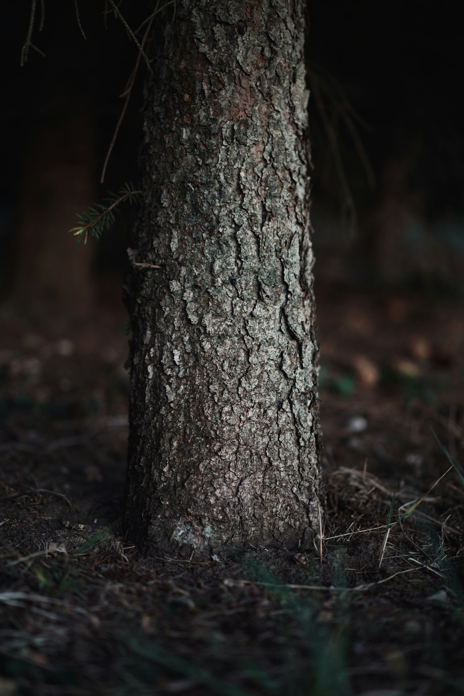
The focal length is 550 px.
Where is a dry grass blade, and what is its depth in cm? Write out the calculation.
Location: (387, 532)
Edge pixels: (379, 568), (395, 488)
Apparent span = √((395 - 379)² + (568 - 488)²) = 82 px
Actual span ≈ 10.2 cm
Depth = focal length · actual span / apparent span = 550 · 10.2 / 82 = 68.4 cm
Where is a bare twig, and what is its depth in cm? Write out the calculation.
Location: (128, 97)
Edge pixels: (100, 182), (158, 0)
Apparent span = √((158 - 100)² + (182 - 0)²) = 191 px
Actual span ≈ 25.4 cm
Depth = focal length · actual span / apparent span = 550 · 25.4 / 191 = 73.1 cm
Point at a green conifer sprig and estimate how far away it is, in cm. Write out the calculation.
Location: (103, 214)
Edge pixels: (74, 236), (133, 188)
Apparent span = √((133 - 74)² + (236 - 188)²) = 76 px
Actual span ≈ 9.7 cm
Depth = focal length · actual span / apparent span = 550 · 9.7 / 76 = 70.2 cm
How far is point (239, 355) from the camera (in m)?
0.69
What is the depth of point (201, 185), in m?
0.68
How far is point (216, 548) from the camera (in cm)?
68.7
